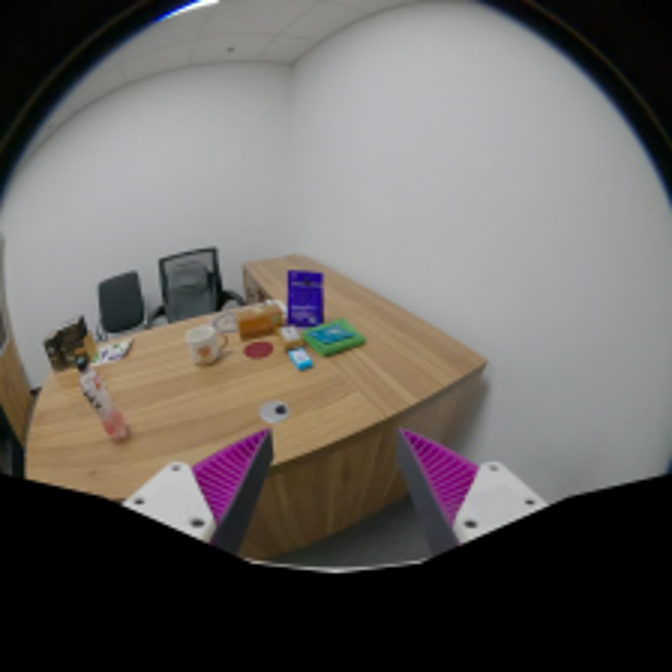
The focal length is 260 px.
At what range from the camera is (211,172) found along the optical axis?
4.987 ft

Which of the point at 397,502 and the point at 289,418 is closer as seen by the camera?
the point at 289,418

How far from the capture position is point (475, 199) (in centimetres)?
69.1

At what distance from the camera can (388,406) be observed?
1.919 ft

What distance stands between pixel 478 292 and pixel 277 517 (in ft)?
3.05

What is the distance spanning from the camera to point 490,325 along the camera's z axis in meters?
0.78

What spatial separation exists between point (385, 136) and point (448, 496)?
1280 mm

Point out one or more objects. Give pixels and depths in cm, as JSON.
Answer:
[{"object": "long wooden table", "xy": [391, 382], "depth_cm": 66.1}, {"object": "small dark disc", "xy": [280, 412], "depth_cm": 55.6}, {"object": "pale cup", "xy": [208, 343], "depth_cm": 66.0}, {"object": "tall blue box", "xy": [304, 298], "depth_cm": 86.0}]

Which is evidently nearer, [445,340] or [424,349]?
[424,349]

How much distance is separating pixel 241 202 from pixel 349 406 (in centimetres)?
185.9

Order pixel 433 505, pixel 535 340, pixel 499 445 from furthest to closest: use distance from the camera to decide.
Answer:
1. pixel 499 445
2. pixel 535 340
3. pixel 433 505

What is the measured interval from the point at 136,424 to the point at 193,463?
211 millimetres

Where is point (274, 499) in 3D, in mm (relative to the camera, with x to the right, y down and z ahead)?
(-142, 377, 504)

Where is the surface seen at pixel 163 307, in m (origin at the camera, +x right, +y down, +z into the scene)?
(-1.086, -0.173, 1.380)

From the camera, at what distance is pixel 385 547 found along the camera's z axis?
2.737ft

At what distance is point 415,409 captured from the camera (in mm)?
607

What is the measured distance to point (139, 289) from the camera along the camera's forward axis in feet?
4.60

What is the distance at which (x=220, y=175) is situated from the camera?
61.87 inches
